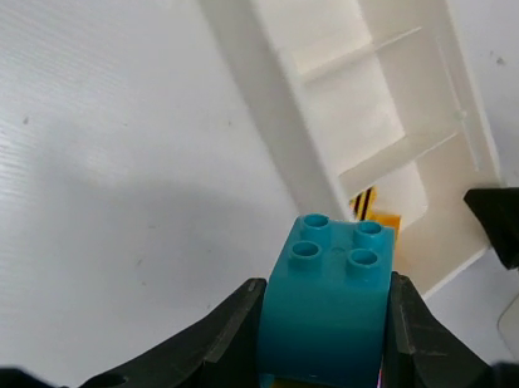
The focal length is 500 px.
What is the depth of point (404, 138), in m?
0.449
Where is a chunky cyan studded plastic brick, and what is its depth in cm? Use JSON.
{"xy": [322, 324], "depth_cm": 12.1}
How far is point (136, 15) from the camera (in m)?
0.330
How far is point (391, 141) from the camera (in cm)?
44.5
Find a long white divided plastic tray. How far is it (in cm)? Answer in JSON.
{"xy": [331, 19], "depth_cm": 40.1}
